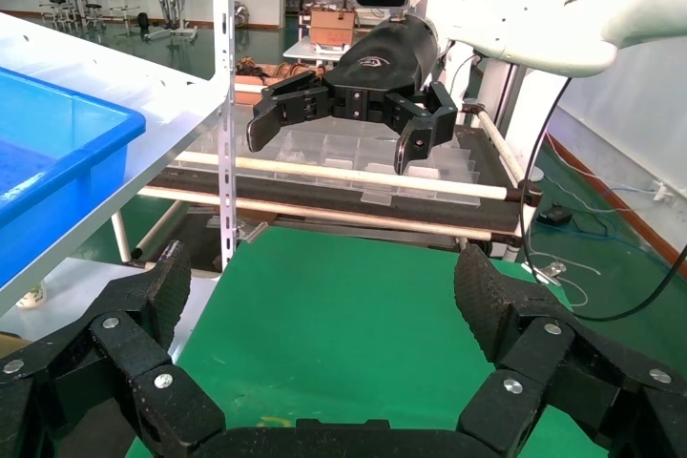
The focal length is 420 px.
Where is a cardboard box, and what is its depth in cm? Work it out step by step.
Location: (330, 23)
Endpoints: (310, 26), (353, 28)
Apparent size = sqrt((353 - 310)^2 + (28 - 26)^2) = 43 px
Actual size ≈ 30.6 cm
Depth = focal length * actual size / apparent size = 420 * 30.6 / 43 = 298.9 cm
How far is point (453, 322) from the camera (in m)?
0.646
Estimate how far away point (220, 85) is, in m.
0.599
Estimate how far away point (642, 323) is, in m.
1.801
